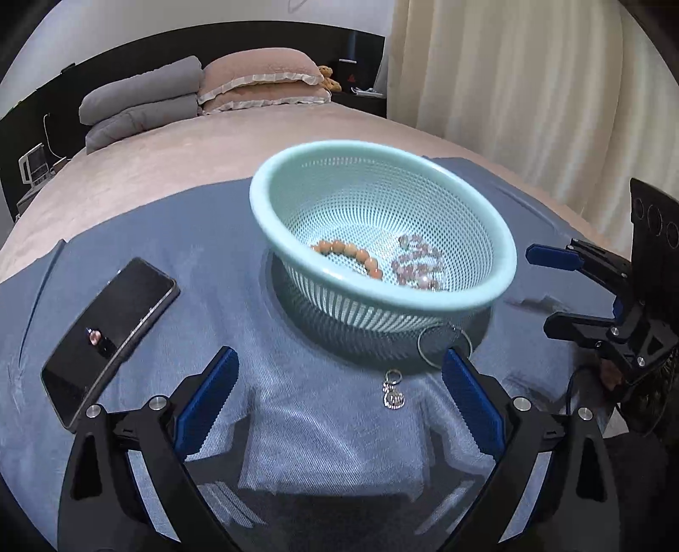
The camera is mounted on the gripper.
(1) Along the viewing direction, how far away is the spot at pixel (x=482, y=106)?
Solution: 0.915 m
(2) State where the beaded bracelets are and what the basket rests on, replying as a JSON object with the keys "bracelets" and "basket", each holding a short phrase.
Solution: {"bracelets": "in the basket", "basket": "on the blue-grey cloth"}
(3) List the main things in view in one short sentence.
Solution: A mint-coloured basket, two beaded bracelets, a black phone, a silver charm, a thin metal hoop, a blue-grey cloth, a bed with pillows, a curtain and robot grippers are in view.
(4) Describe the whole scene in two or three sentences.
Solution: A robot gripper with blue pads reaches over a blue-grey cloth spread across a bed, where a perforated basket holds some jewelry. A dark phone and a few small shiny items lie on the cloth nearby. Behind them are grey and pinkish pillows against a dark headboard, with a cream curtain to the right and part of another gripper at the right edge.
